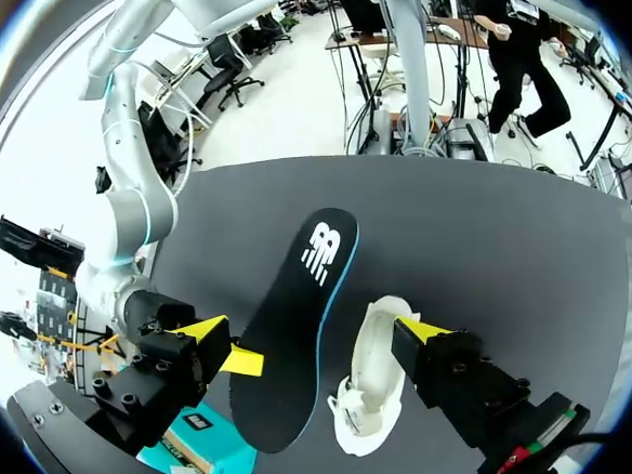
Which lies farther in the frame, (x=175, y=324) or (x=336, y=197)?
(x=336, y=197)

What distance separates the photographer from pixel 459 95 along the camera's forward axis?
920 mm

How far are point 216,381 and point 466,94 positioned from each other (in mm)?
2252

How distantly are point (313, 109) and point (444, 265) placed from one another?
1.91 meters

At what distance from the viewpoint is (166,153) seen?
71.97 inches

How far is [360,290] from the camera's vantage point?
39.9 centimetres

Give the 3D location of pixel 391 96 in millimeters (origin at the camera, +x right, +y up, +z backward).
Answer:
(631, 1163, -1573)

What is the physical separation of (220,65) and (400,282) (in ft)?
9.96

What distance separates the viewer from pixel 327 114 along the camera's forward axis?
174.0cm

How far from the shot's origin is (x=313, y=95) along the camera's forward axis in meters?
1.92

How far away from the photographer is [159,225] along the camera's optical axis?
308mm

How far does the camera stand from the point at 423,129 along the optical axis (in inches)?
32.36

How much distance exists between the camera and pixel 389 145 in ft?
3.39

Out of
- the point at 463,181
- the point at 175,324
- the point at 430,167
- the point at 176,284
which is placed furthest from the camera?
the point at 176,284

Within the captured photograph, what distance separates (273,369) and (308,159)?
49.3 centimetres

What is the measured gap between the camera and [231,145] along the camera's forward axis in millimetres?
2107

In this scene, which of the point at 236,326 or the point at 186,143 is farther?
the point at 186,143

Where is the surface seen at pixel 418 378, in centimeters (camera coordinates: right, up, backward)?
(4.0, -5.5, -7.0)

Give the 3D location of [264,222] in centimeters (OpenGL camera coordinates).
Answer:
(-12.3, 3.5, -53.7)

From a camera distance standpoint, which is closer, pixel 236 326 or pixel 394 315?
pixel 394 315

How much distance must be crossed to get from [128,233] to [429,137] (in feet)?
3.80

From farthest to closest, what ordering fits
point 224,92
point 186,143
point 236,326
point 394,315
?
point 224,92 > point 186,143 > point 236,326 > point 394,315

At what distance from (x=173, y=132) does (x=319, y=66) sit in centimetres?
222.5
